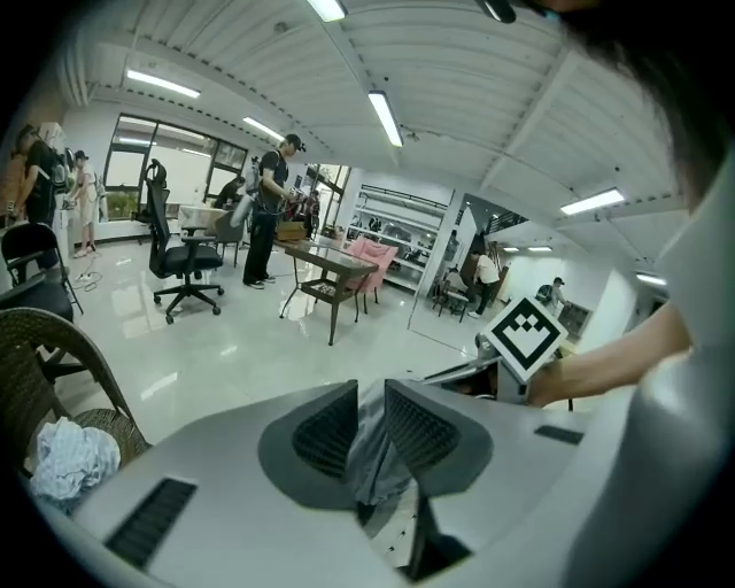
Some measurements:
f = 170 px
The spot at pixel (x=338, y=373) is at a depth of 106.6 cm.
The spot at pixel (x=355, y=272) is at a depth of 115.4 cm.
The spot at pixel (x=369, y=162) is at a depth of 363.1 cm.
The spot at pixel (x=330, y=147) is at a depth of 347.7 cm.
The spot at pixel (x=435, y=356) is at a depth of 156.9 cm.
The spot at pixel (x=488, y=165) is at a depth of 223.4 cm.
